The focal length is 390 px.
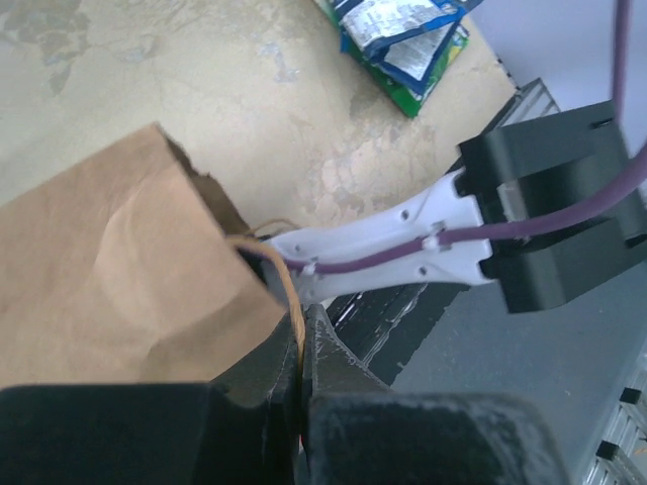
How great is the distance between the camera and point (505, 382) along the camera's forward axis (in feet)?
1.924

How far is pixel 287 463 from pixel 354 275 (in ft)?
0.662

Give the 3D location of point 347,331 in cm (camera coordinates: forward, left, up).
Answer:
(49.1, -2.3, -10.7)

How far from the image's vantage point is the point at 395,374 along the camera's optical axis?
508mm

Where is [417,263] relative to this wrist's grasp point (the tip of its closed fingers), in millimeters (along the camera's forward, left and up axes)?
(83, -60, 15)

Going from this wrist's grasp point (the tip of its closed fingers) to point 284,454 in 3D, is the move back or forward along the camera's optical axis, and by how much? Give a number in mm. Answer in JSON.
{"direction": "back", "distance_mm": 92}

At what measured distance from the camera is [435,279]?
22.5 cm

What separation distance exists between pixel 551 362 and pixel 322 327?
65.2 centimetres

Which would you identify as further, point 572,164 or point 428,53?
point 428,53

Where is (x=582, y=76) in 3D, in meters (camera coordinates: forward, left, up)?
(0.648, -0.424, 0.283)

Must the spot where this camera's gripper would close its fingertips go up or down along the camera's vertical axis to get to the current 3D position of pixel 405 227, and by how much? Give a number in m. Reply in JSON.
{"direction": "up", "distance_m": 0.035}

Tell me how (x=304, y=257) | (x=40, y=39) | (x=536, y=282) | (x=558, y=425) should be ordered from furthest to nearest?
(x=558, y=425) > (x=40, y=39) > (x=304, y=257) > (x=536, y=282)

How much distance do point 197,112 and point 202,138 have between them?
0.101 feet

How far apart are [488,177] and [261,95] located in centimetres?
36.1

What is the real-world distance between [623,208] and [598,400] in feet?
2.031

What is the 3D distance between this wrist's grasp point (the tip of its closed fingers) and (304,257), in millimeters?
136

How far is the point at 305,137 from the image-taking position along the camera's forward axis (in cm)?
49.8

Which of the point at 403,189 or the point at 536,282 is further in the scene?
the point at 403,189

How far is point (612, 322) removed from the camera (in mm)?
708

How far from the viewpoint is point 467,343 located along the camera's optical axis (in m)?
0.563

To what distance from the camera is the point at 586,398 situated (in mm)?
660

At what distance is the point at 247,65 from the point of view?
474mm

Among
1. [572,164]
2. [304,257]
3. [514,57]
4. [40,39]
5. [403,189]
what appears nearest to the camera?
[572,164]

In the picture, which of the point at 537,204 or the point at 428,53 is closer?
the point at 537,204

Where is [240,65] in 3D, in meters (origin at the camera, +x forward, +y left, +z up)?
(0.470, 0.106, 0.218)

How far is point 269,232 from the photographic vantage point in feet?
1.498

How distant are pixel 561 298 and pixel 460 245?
5.4 centimetres
